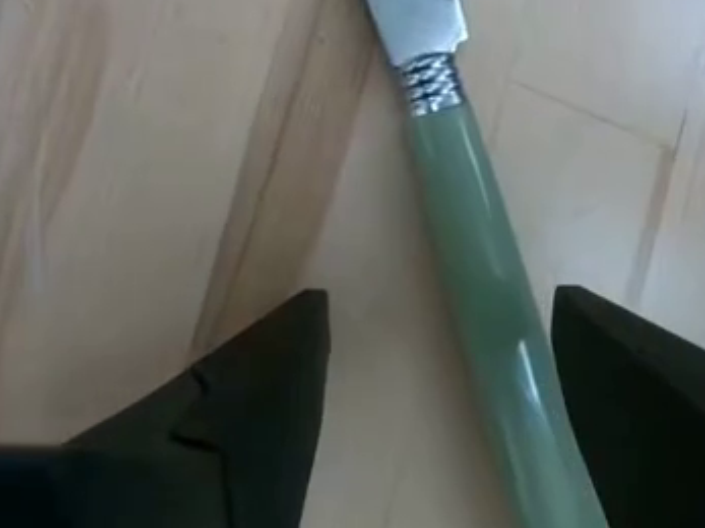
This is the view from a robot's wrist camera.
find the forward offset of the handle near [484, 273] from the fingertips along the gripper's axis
9 mm.
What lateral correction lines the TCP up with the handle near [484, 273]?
8 mm right.
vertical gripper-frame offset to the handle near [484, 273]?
4 mm up.
